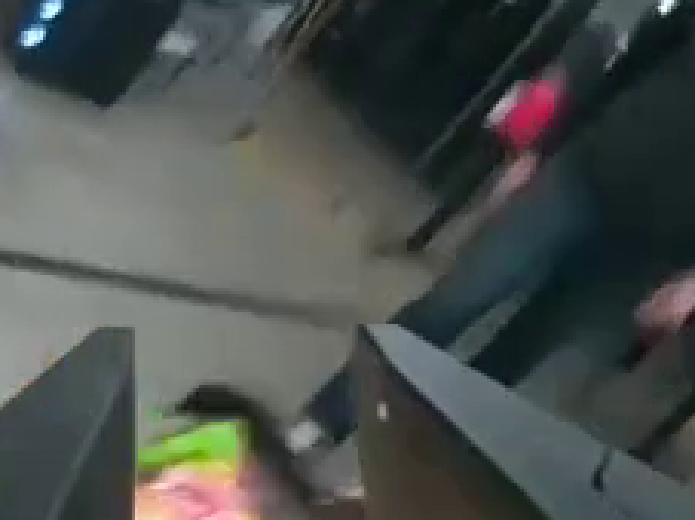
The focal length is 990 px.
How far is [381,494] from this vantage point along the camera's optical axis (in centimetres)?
10.0

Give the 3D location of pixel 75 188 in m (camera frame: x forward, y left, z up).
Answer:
(3.071, 0.871, 0.228)

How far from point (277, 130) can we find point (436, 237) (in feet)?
3.281

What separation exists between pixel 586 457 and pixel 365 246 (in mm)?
4669

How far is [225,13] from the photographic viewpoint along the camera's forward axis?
4.939 meters

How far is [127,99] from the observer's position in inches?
163.72

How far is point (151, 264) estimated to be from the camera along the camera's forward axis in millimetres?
3001

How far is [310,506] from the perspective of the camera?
55.1 cm

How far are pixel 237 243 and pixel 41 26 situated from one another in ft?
3.610

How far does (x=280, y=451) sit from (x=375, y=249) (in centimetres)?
428.8

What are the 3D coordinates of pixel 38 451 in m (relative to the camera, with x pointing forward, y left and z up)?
(0.072, 0.023, -0.014)

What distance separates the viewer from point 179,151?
4058 millimetres

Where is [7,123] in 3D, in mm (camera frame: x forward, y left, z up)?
(3115, 1117, 446)

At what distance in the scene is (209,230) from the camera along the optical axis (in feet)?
11.741

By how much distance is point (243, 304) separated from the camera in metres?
3.239

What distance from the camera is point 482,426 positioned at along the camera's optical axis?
83 mm

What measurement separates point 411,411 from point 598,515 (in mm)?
24

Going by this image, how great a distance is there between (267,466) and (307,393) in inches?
99.53
